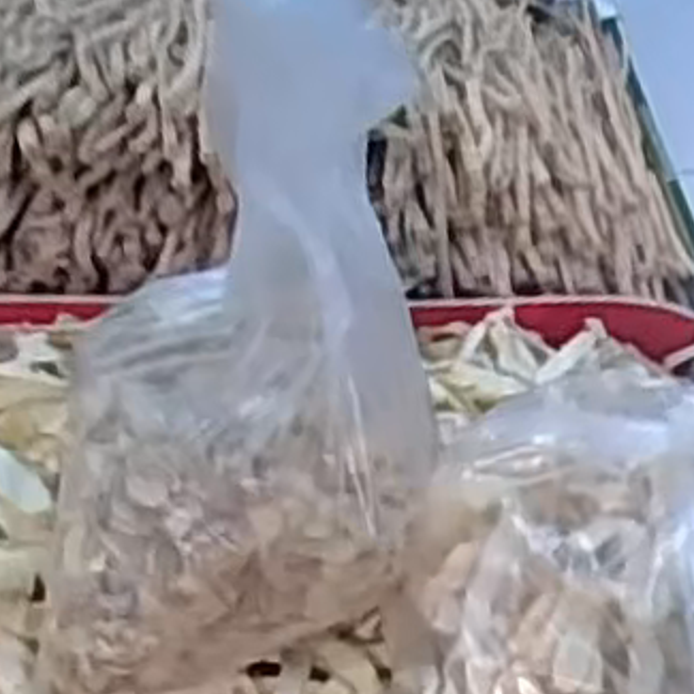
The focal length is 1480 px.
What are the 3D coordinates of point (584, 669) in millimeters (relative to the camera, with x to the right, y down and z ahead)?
(79, 107, 485)

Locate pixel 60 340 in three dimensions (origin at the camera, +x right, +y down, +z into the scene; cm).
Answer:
(-14.3, -0.3, 74.1)

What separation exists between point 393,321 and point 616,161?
1.413ft

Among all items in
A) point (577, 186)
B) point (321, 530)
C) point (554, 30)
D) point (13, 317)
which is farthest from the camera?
point (554, 30)

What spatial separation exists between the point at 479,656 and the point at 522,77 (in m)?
0.490

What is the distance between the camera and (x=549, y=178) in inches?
32.90

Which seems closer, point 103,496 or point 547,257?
point 103,496

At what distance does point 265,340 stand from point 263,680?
0.125 meters

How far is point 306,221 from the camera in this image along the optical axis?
487 millimetres

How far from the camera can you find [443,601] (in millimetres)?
518

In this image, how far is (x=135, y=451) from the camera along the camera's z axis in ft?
1.621

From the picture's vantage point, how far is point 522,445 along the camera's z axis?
0.529 meters

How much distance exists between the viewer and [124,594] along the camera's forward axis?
1.600ft

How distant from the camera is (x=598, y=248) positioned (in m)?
0.825

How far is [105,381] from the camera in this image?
52.1 cm

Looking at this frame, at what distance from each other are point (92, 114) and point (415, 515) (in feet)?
1.171

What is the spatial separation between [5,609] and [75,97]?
13.50 inches

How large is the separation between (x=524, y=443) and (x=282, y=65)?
0.538 feet

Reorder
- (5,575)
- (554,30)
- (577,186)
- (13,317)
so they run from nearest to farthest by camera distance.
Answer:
1. (5,575)
2. (13,317)
3. (577,186)
4. (554,30)

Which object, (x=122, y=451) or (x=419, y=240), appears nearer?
(x=122, y=451)

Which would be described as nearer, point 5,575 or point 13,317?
point 5,575

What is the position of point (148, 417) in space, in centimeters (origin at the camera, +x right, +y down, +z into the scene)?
(-6.8, 2.4, 50.2)

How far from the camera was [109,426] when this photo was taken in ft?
1.654
